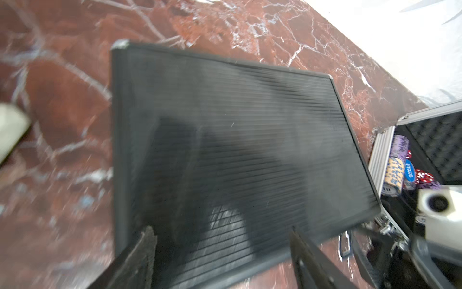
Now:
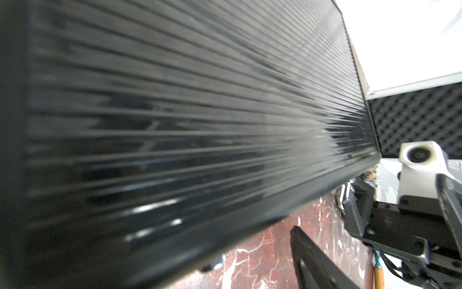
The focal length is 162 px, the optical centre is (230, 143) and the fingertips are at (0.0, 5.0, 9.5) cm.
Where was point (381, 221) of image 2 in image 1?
[401, 275]
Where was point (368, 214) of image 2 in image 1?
[386, 267]
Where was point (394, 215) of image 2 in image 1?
[414, 270]
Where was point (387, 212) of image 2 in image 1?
[409, 265]
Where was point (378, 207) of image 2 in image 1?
[402, 258]
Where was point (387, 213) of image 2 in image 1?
[408, 266]
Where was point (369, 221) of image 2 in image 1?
[388, 273]
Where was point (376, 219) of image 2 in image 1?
[396, 272]
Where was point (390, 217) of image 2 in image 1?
[410, 272]
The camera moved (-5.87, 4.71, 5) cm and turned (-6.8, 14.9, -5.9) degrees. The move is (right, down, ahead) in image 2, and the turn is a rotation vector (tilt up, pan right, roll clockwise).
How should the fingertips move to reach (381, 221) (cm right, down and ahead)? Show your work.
In image 1: (401, 275)
Lens distortion: small
With the camera's turn undone = (401, 275) rotated by (6.8, -14.9, 5.9) degrees = (312, 237)
Disparity in x = 312 − 381 = -69 px
Pixels from centre = 312 − 230 = 82 px
Depth = (focal length × move right − pixels from centre × move ahead) / disparity = (162 × (-5.87) − 82 × 5) / (-69) = (-950.94 − 410) / (-69) = -1360.94 / (-69) = 19.7 cm
Right of the camera ≈ 18.5 cm
Down from the camera ≈ 8.9 cm
Offset = (right, down, depth) − fingertips = (18.5, 8.9, 19.7) − (0.0, 5.0, 9.5) = (18.5, 3.9, 10.2) cm
Would the fingertips close on that exact spot? no
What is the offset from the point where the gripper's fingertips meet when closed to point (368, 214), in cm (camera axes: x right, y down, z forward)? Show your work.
In image 1: (386, 267)
Lens distortion: small
With the camera's turn undone = (386, 267) rotated by (6.8, -14.9, 5.9) degrees = (304, 232)
Disparity in x = 304 − 368 = -64 px
Pixels from centre = 304 − 230 = 74 px
Depth = (focal length × move right − pixels from centre × move ahead) / disparity = (162 × (-5.87) − 74 × 5) / (-64) = (-950.94 − 370) / (-64) = -1320.94 / (-64) = 20.6 cm
Right of the camera ≈ 17.6 cm
Down from the camera ≈ 8.5 cm
Offset = (right, down, depth) − fingertips = (17.6, 8.5, 20.6) − (0.0, 5.0, 9.5) = (17.6, 3.5, 11.1) cm
Would the fingertips close on that exact spot? no
